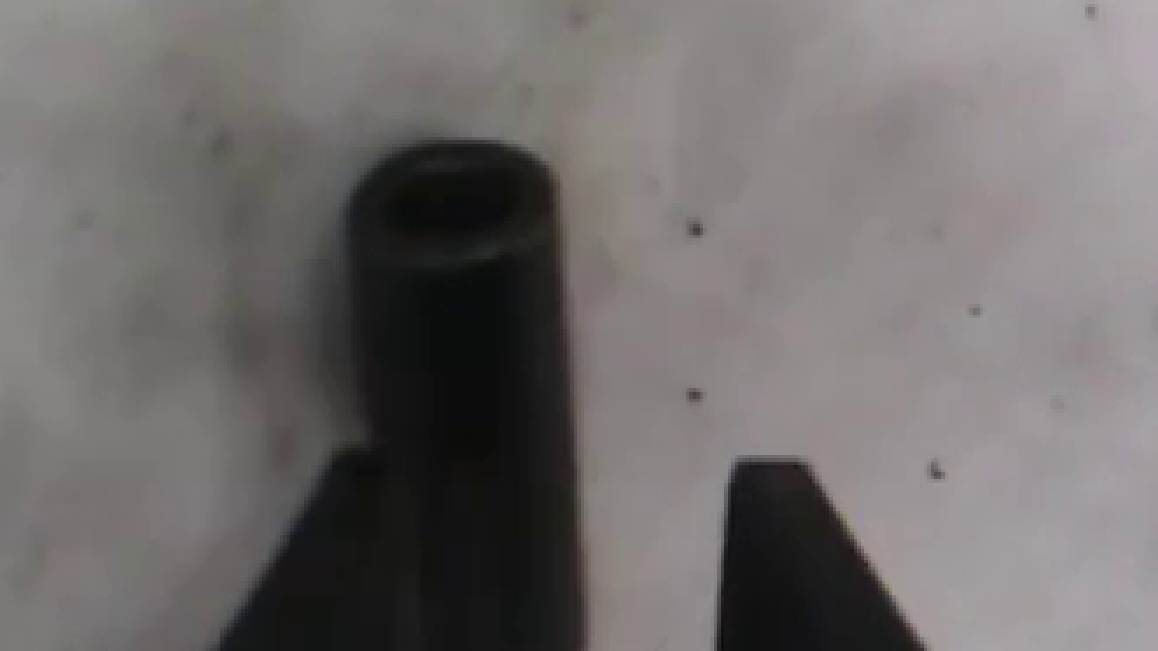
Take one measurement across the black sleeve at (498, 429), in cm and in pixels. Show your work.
Actual size: about 1.8 cm
Edges: (371, 439), (573, 424)
Size in pixels = sqrt((573 - 371)^2 + (439 - 424)^2) = 203 px
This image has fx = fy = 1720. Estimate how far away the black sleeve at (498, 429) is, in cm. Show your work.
Distance = focal length * actual size / size in pixels = 1720 * 1.8 / 203 = 15.3 cm
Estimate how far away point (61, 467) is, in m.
0.14
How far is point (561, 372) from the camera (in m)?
0.15
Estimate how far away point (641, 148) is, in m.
0.15
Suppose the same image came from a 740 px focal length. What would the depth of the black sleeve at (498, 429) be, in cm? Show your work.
Distance = focal length * actual size / size in pixels = 740 * 1.8 / 203 = 6.6 cm
